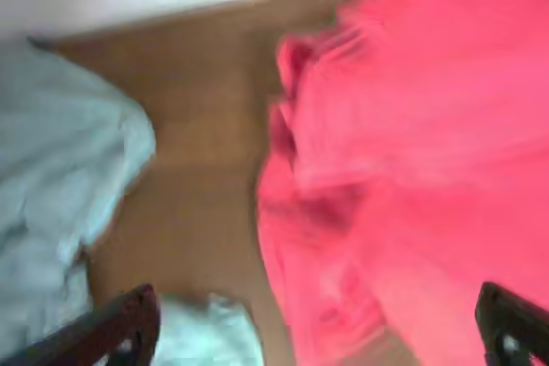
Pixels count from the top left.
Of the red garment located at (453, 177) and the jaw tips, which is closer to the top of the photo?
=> the red garment located at (453, 177)
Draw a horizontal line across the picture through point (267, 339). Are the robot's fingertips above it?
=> yes
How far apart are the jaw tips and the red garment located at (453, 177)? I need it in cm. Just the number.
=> 21.2
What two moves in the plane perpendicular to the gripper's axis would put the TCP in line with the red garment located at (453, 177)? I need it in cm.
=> right: 11.1, down: 4.3
